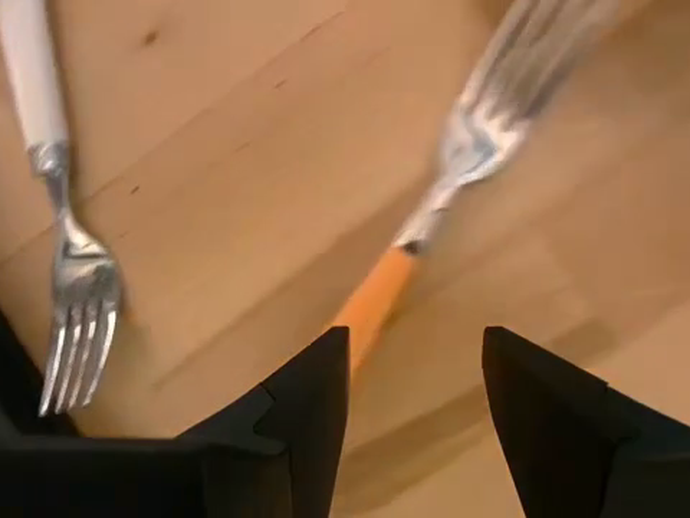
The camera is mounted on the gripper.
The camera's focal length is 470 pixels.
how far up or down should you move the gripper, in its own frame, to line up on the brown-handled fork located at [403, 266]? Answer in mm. 2 mm up
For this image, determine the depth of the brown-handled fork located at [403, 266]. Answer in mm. 153 mm
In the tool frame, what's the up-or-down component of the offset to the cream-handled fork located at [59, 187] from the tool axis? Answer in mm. 24 mm up
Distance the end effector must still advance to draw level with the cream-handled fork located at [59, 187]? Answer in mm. 68 mm
